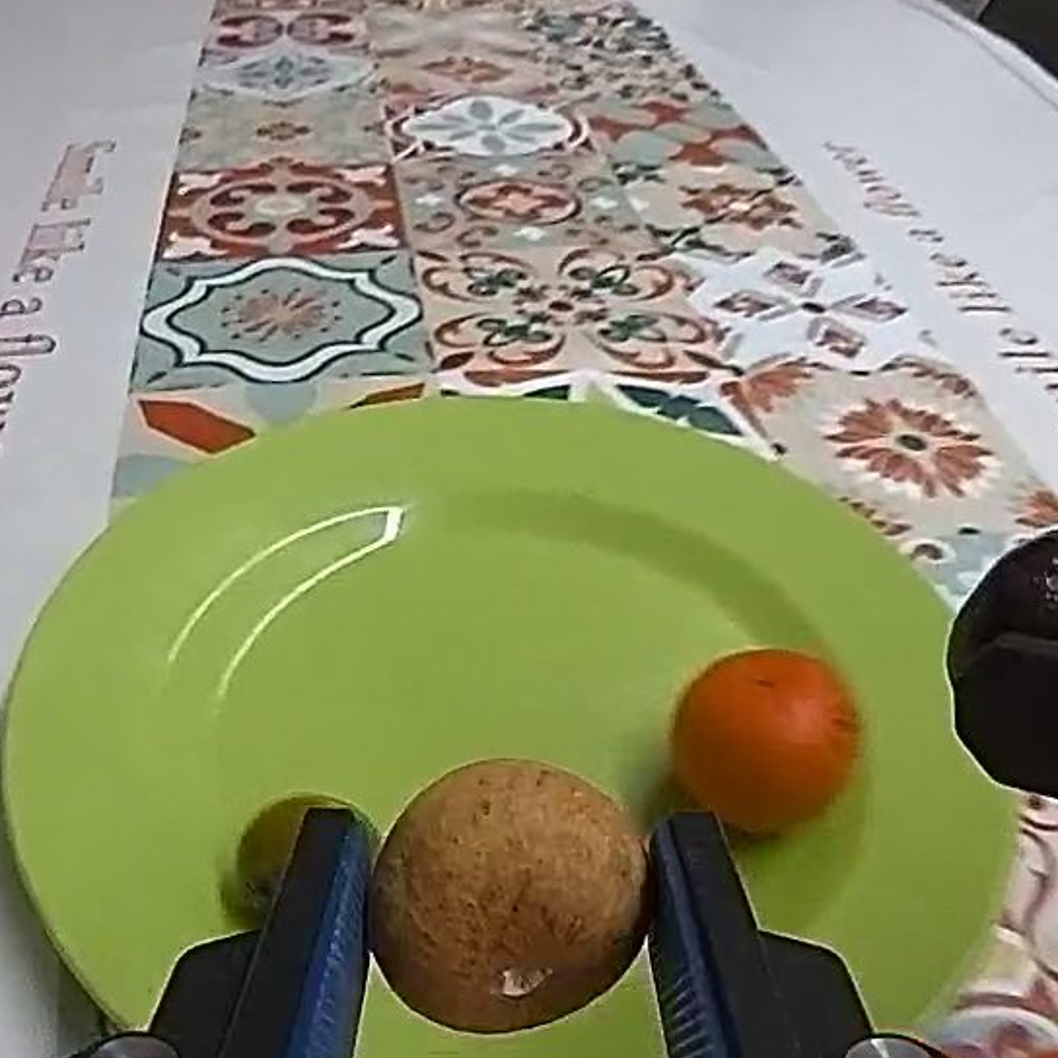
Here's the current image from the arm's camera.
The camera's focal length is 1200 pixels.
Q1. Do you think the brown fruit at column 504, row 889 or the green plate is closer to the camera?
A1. The brown fruit.

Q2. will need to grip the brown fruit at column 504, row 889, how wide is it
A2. 2.6 centimeters.

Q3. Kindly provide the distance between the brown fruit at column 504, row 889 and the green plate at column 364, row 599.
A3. 19.0 centimeters.

